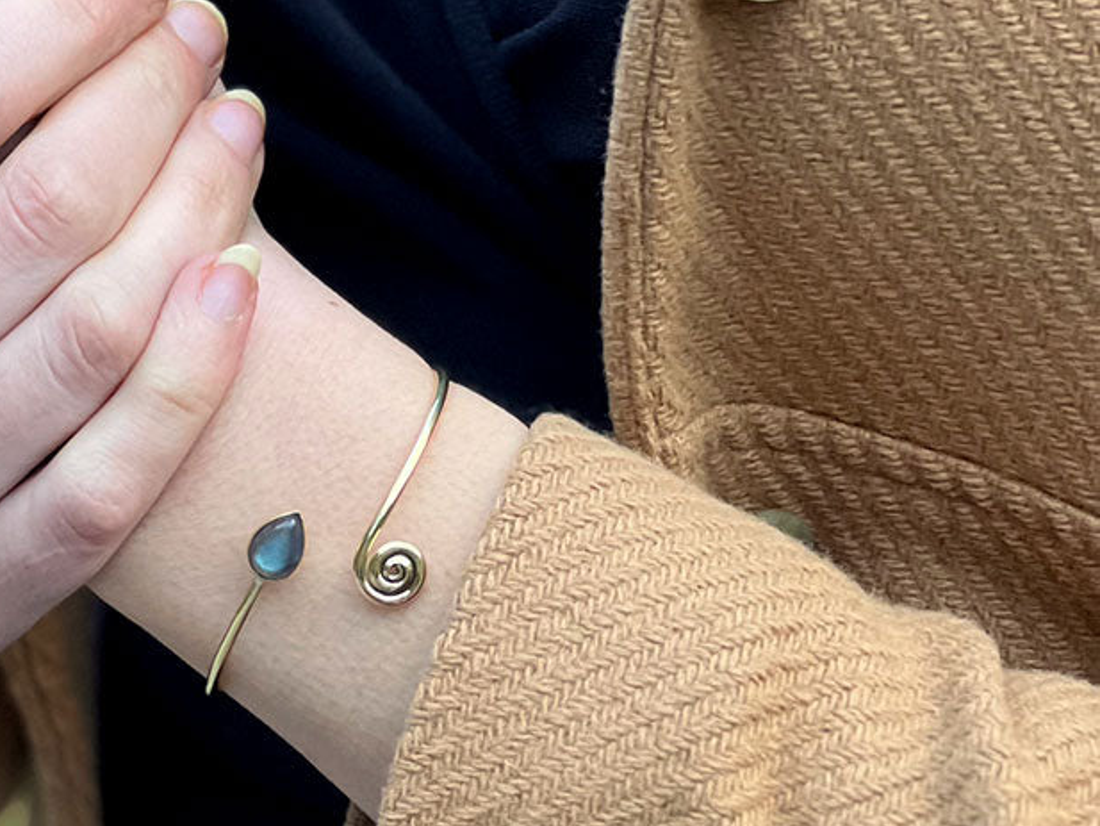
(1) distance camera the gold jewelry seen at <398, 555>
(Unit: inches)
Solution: Roughly 15.6 in
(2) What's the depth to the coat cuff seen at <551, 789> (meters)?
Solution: Roughly 0.378 m
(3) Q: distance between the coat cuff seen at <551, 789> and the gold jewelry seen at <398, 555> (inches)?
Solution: Roughly 1.5 in
